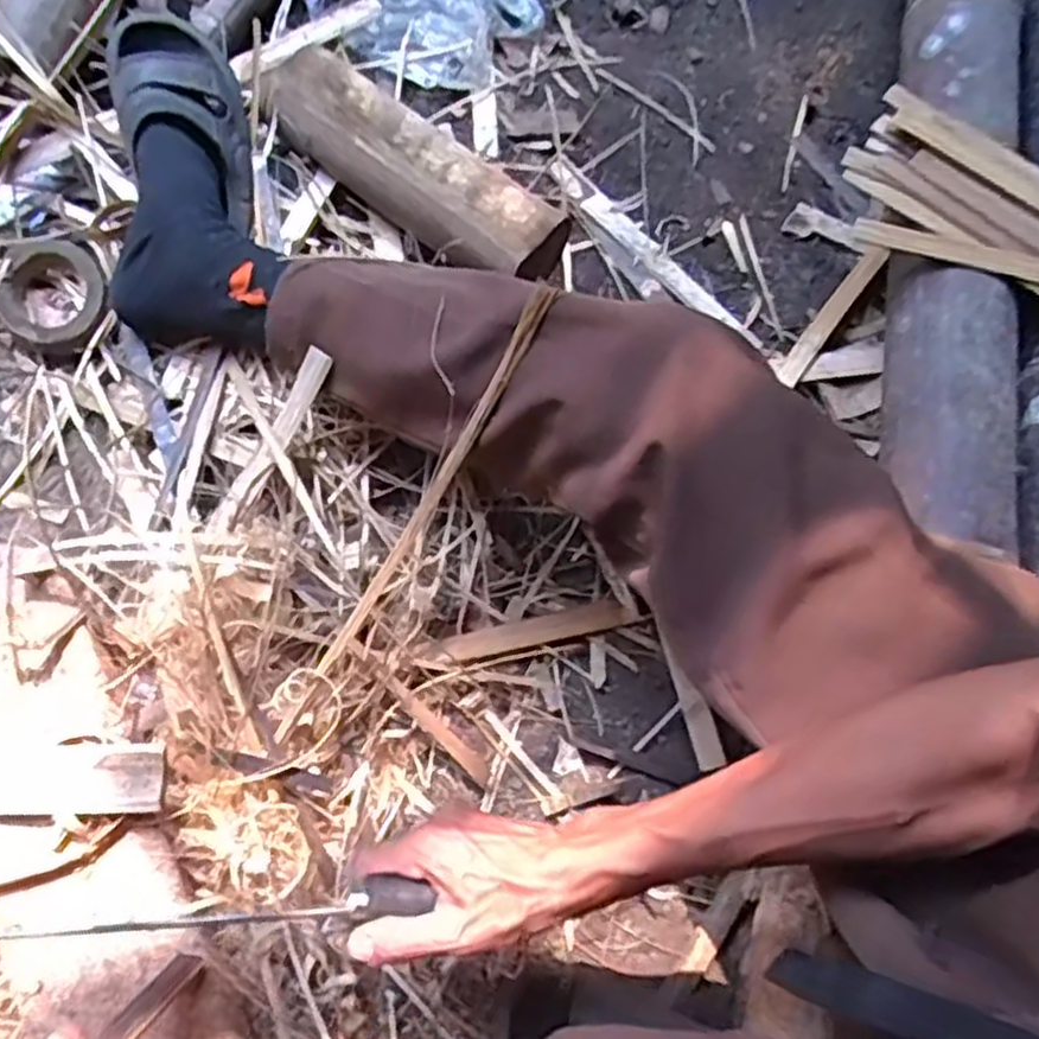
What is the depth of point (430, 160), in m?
0.71
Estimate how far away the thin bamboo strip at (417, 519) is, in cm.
57.3
